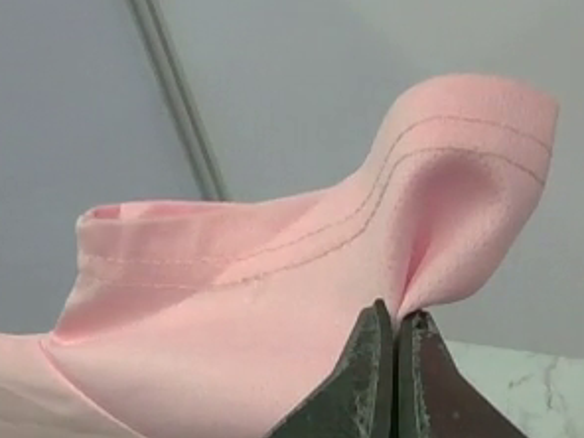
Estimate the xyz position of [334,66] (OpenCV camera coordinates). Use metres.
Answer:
(0.055, -0.190, 0.961)

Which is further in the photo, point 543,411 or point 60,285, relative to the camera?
point 60,285

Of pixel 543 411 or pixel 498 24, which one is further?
pixel 543 411

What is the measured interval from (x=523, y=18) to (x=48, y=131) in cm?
60.7

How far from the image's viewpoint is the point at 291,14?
0.96 m

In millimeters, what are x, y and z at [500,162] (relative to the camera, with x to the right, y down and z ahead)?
(40, -11, 143)

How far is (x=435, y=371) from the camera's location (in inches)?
4.18

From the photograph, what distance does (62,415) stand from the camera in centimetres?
25.8

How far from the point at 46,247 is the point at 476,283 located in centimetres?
95.6

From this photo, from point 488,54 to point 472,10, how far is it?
0.05 metres

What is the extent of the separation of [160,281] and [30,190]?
2.706ft

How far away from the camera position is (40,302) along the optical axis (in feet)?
3.40

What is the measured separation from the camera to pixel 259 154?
1.13 metres

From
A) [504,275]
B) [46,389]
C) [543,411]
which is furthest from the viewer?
[504,275]

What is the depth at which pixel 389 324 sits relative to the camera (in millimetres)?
134

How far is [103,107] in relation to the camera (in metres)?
1.08

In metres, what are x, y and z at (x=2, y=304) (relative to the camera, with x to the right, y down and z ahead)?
(-0.347, 0.105, 0.999)

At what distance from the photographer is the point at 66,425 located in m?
0.26

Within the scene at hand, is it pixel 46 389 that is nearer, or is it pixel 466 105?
pixel 466 105

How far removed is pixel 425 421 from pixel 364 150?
3.026ft

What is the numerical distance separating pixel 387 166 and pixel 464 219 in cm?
1.8

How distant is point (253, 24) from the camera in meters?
1.01

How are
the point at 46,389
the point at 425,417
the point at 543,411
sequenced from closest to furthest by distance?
the point at 425,417, the point at 46,389, the point at 543,411
